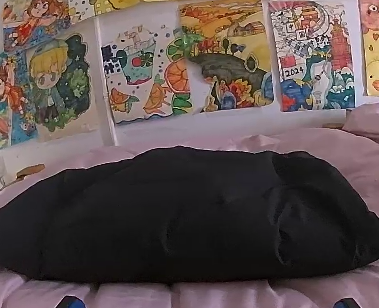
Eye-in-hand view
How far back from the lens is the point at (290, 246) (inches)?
About 9.6 in.

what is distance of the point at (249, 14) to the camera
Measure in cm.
About 82.3 cm.

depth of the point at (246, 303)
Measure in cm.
About 23.1 cm.

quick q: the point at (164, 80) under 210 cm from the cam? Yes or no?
Yes.

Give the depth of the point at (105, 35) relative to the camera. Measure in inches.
About 33.9 in.

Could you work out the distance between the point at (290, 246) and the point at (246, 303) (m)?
About 0.065 m.

